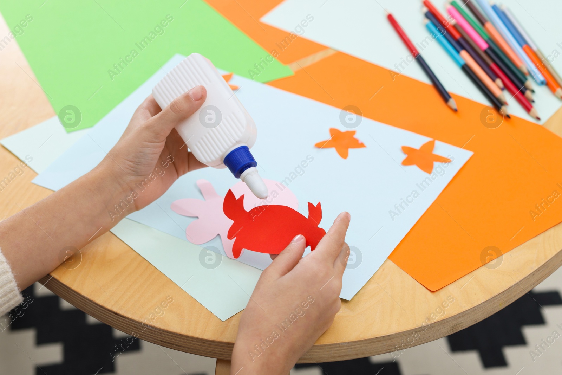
[request] I'm curious how wide the pink paper cutout @ [217, 215] is. Reply in plain English.
[reply] 2.9 inches, roughly.
[request] I want to know how far the pink pencil @ [495, 60] is from the camera. Reply in plain English.
[reply] It's 15.8 inches away.
[request] In this image, which is closer: the blue pencil @ [465, 66] or the pink paper cutout @ [217, 215]? Reply in plain English.
[reply] The pink paper cutout is closer.
[request] I'm curious how long the light blue paper @ [282, 160] is. Reply in plain English.
[reply] I make the light blue paper @ [282, 160] about 9.8 inches.
[request] need distance the pink pencil @ [495, 60] to the light blue paper @ [282, 160]
Reply in plain English.
[reply] Around 7.2 inches.
[request] Report the point-to-point distance between the blue pencil @ [465, 66] and the red pencil @ [423, 63]. Reply in plain English.
[reply] Looks like 1.3 inches.
